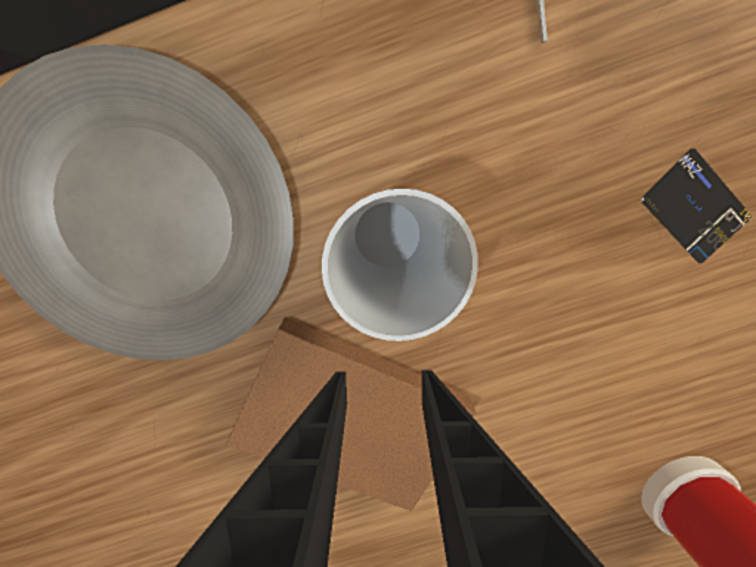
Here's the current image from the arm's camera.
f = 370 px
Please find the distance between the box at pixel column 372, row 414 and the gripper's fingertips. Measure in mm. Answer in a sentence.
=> The gap from the gripper tips to the box at pixel column 372, row 414 is around 221 mm.
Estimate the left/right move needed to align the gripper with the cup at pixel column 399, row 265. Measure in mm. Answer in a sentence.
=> I need to move sideways to line up with the cup at pixel column 399, row 265, and the move is 15 mm right.
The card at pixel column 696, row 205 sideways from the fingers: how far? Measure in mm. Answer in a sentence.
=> The arm's lateral step to align the jaws with the card at pixel column 696, row 205 is 260 mm right.
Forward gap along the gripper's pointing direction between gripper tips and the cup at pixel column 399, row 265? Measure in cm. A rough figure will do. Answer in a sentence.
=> The remaining forward travel before the fingers are even with the cup at pixel column 399, row 265 is 20 cm.
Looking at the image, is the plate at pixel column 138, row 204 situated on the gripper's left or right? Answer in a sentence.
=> In this image, the plate at pixel column 138, row 204 sits on the gripper's left.
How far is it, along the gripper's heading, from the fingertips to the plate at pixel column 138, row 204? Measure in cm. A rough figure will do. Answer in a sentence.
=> Moving straight along its axis, the tool tip reaches the level of the plate at pixel column 138, row 204 after 19 cm.
